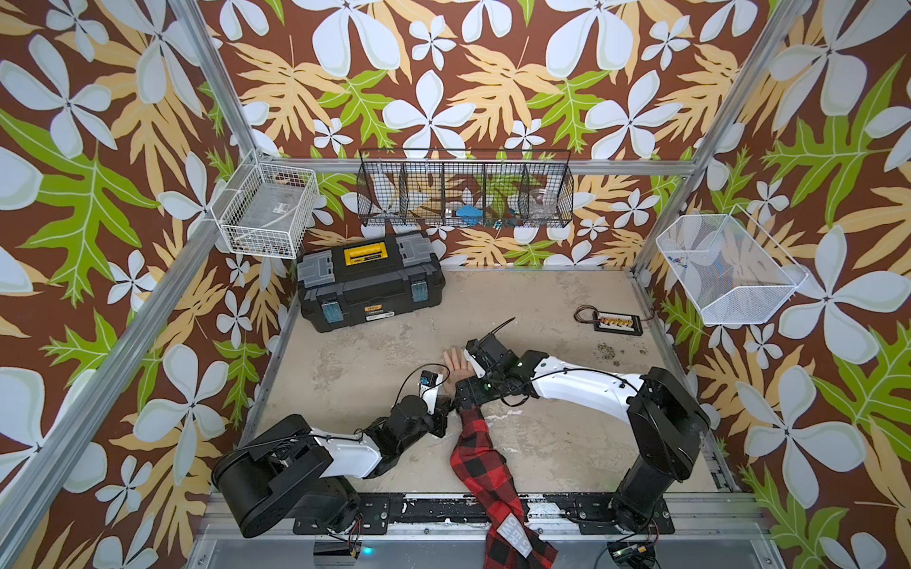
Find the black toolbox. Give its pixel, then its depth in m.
(355, 280), 0.966 m
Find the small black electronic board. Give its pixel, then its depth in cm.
(610, 322), 106.8 cm
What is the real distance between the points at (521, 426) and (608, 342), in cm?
39.0
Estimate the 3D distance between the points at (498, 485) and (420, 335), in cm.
47.2
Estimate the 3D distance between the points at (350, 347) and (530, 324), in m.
0.552
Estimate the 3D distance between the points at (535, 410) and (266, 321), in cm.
80.9
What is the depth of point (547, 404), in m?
0.926
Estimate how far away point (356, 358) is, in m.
1.011
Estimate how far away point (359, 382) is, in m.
0.978
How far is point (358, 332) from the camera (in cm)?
107.0
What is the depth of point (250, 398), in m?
0.948
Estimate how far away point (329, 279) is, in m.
0.957
